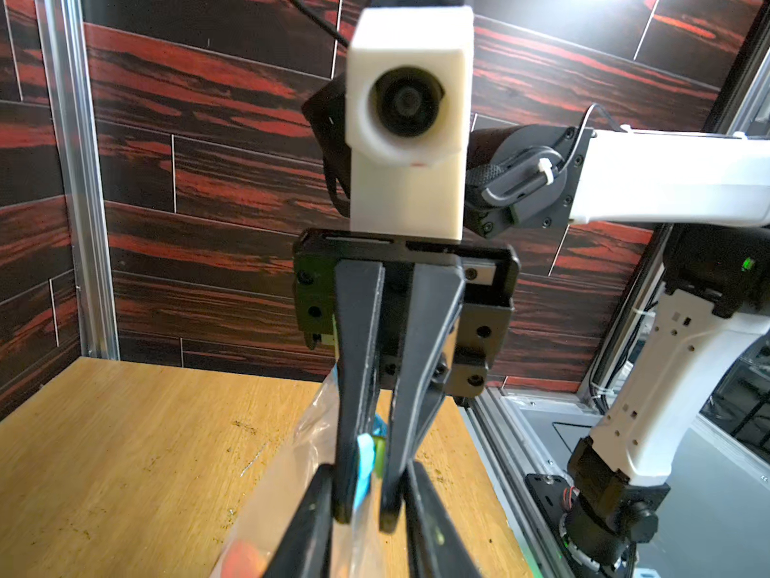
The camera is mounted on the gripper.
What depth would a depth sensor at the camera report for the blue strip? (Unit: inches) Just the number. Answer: 3.8
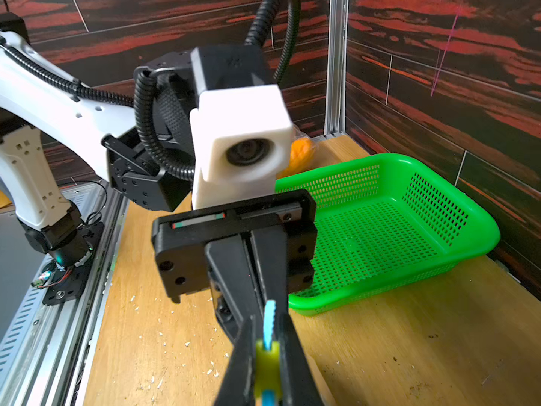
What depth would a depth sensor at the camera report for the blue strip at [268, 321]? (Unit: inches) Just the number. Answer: 3.5
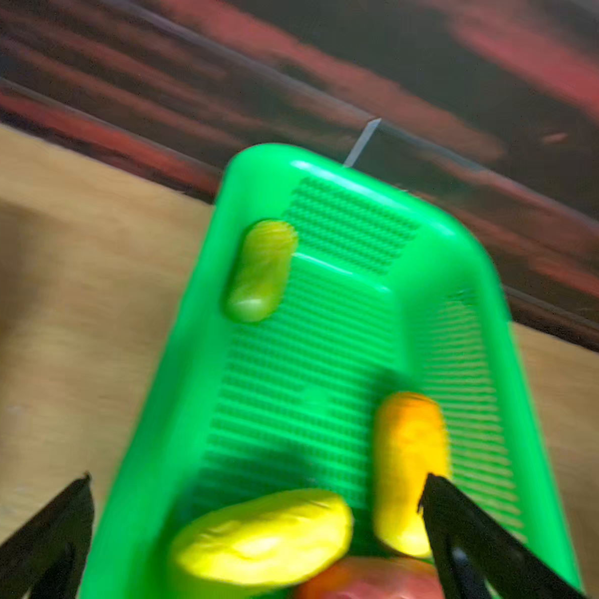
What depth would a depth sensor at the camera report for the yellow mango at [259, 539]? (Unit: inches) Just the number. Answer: 8.0
